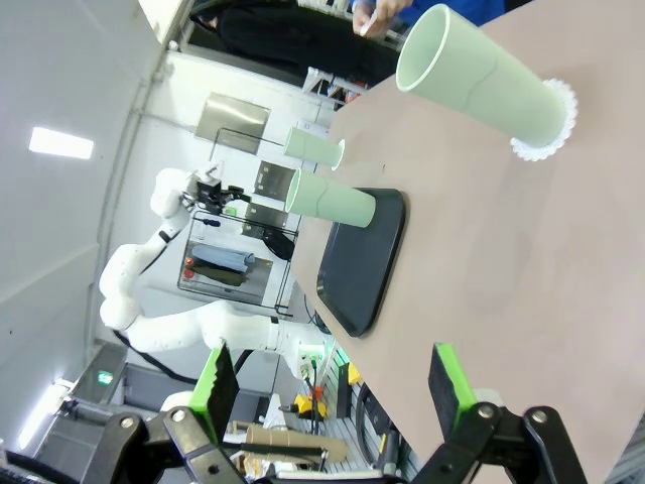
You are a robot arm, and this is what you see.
Depth of the surface at (275, 246) from the viewer, in metres? Just the number.
=> 4.377
What depth does the camera see the surface at (351, 167) at, in metres? Just the number.
=> 0.895
Is the surface at (413, 251) in excess of 0.9 metres from the lens?
=> No
The surface at (457, 155) or the surface at (52, 376), farther from camera?
=> surface at (52, 376)
how far is the surface at (413, 251) from the surface at (52, 376) in real life
I need it in metres. Just the number.
=> 4.071
Distance of the surface at (125, 98) from the lens, in metres? Just the number.
=> 3.150
What is the depth value of the surface at (409, 77), in metres? Just the number.
=> 0.309
